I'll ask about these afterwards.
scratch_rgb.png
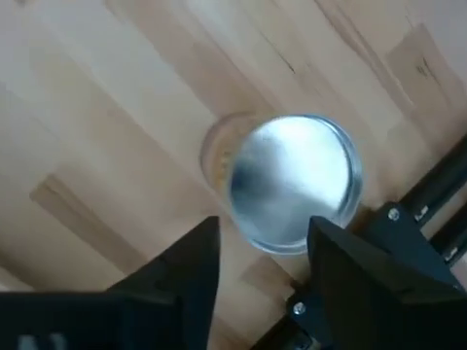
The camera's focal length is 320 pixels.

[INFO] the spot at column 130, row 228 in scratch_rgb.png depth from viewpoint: 9in
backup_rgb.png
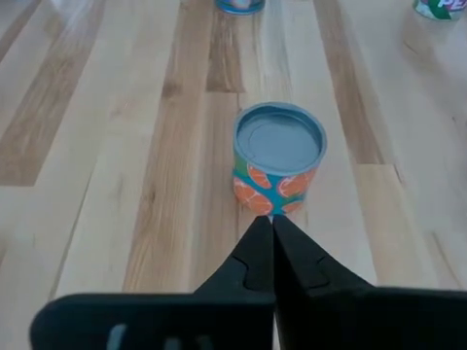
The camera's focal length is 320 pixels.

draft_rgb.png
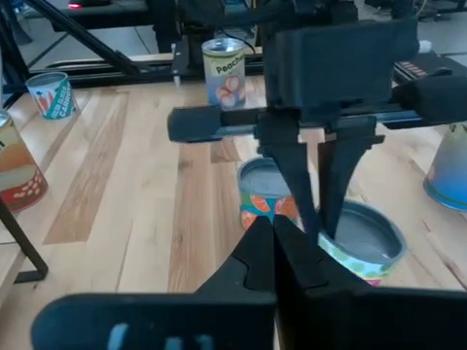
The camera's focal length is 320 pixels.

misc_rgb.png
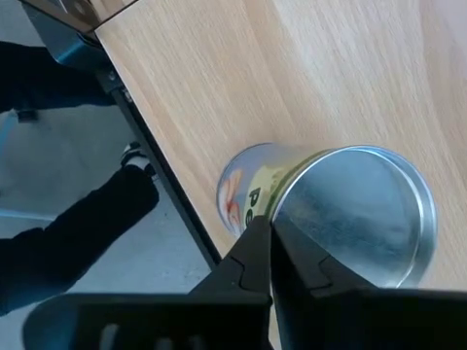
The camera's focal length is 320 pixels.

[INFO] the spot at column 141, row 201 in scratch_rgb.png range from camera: 9in
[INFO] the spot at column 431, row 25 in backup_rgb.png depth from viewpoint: 16in
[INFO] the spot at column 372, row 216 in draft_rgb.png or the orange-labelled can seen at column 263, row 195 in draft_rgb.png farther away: The orange-labelled can seen at column 263, row 195 in draft_rgb.png
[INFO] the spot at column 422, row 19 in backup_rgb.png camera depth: 16in
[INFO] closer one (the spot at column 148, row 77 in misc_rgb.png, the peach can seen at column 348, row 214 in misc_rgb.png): The peach can seen at column 348, row 214 in misc_rgb.png
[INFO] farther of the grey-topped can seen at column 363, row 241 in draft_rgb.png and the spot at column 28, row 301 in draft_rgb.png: The spot at column 28, row 301 in draft_rgb.png
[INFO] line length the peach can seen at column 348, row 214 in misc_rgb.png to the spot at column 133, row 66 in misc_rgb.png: 6in
